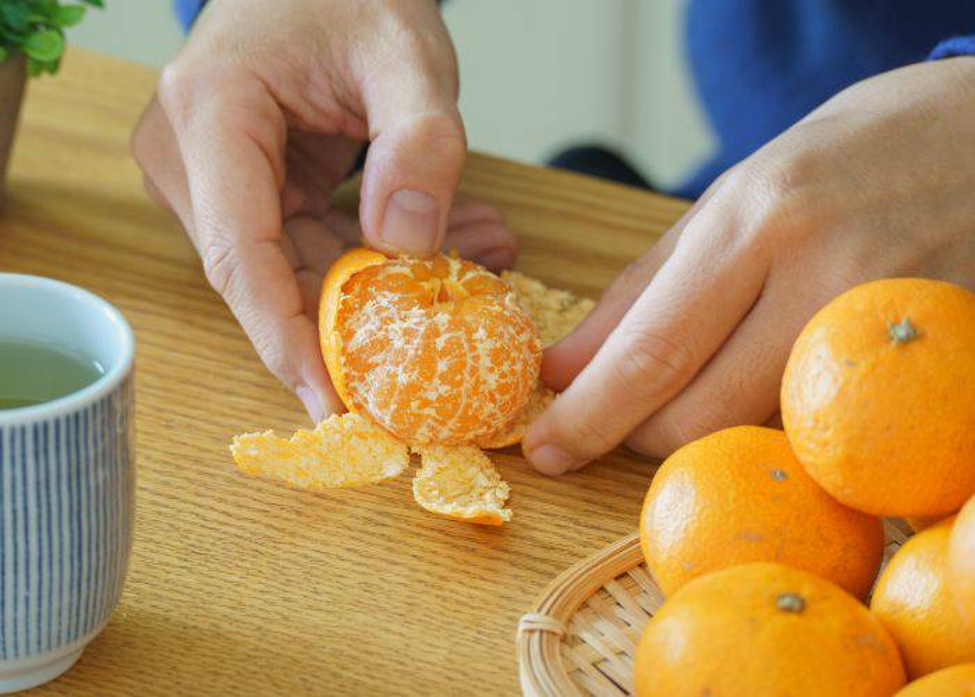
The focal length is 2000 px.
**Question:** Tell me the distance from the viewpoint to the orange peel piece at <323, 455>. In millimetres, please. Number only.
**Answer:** 539

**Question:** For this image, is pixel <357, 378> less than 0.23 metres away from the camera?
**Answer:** No

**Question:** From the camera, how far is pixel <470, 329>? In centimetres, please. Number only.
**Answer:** 53.7

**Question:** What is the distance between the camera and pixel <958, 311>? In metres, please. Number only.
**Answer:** 0.446

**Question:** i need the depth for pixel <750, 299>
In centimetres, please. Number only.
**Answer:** 53.6

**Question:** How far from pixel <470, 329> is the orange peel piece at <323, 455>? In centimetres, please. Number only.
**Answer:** 5.2

